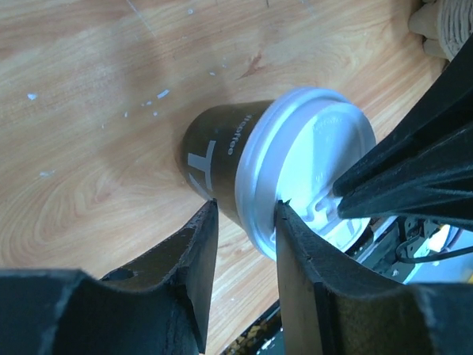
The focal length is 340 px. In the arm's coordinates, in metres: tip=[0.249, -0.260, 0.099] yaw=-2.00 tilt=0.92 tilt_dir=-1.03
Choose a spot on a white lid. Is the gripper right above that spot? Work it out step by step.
White lid: pixel (311, 135)
Where the gripper would land: (246, 208)
Error right in the image ≈ 0.025 m
Error up in the image ≈ 0.032 m
Image right, in the arm's axes = (cos(yaw), sin(yaw)) = (cos(-2.00), sin(-2.00)) = (-0.416, -0.909)
Image up, in the arm's axes = (-sin(yaw), cos(yaw)) = (0.909, -0.416)
Move = error right × image right + error up × image up = 0.025 × (-0.416, -0.909) + 0.032 × (0.909, -0.416) = (0.019, -0.036) m
New position = tip + move = (0.249, -0.260) + (0.019, -0.036) = (0.268, -0.296) m
Distance to move = √(0.019² + (-0.036)²) = 0.041 m
Lined up (within 0.02 m)? 0.041 ≥ 0.02, so no
